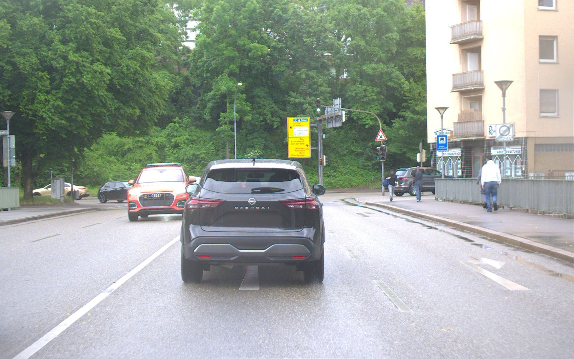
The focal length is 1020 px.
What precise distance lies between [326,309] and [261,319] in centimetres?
96

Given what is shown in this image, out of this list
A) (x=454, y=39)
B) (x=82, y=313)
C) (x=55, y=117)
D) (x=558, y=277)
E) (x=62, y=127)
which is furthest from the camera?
(x=454, y=39)

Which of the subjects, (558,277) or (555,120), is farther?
(555,120)

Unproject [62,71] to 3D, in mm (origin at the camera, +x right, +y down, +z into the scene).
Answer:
(-11641, -5420, 53428)

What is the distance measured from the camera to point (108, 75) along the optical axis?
2099 inches

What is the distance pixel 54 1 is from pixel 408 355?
50.3 metres

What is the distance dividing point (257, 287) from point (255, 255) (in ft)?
1.93

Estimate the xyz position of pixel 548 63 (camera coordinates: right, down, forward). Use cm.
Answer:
(1414, -598, 5501)

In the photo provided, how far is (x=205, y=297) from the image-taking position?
11883mm

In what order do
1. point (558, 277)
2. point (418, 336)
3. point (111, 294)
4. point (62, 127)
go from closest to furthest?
point (418, 336), point (111, 294), point (558, 277), point (62, 127)

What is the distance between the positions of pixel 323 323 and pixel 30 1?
50.1 m

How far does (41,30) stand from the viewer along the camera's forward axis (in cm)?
5270

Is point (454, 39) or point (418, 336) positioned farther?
point (454, 39)

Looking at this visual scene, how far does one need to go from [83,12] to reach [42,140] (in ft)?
25.2

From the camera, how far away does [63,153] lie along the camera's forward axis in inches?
2264

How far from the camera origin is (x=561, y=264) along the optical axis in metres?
15.7

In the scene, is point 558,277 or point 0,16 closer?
point 558,277

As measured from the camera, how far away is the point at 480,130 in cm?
5898

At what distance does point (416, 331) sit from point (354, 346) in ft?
3.20

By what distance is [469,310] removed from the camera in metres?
10.7

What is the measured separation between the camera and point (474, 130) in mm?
59727

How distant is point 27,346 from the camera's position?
334 inches

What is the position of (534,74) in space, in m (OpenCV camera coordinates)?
(13.31, -5.40, 54.75)
